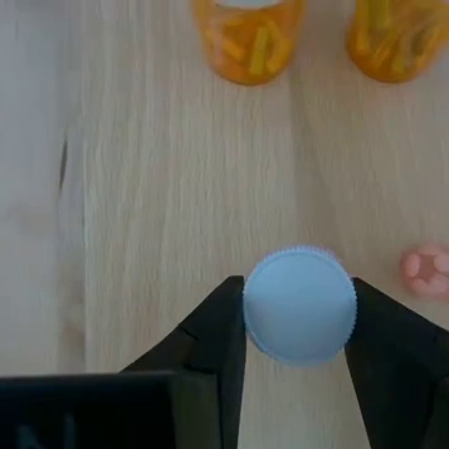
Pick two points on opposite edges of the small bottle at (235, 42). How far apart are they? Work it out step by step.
Actual span ≈ 3.4 cm
Edge pixels: (203, 42), (294, 42)
Span in the image = 294 - 203 = 91 px
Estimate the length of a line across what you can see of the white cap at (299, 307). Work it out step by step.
Actual span ≈ 2.6 cm
Edge pixels: (299, 247), (299, 364)
Span in the image = 364 - 247 = 117 px
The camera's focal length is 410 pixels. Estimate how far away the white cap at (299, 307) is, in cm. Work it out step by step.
Depth = focal length · actual span / span in the image = 410 · 2.6 / 117 = 9.1 cm
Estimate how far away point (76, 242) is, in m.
0.208
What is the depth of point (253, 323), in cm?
9.2
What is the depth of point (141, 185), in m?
0.165
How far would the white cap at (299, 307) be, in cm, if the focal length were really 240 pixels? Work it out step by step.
Depth = focal length · actual span / span in the image = 240 · 2.6 / 117 = 5.3 cm
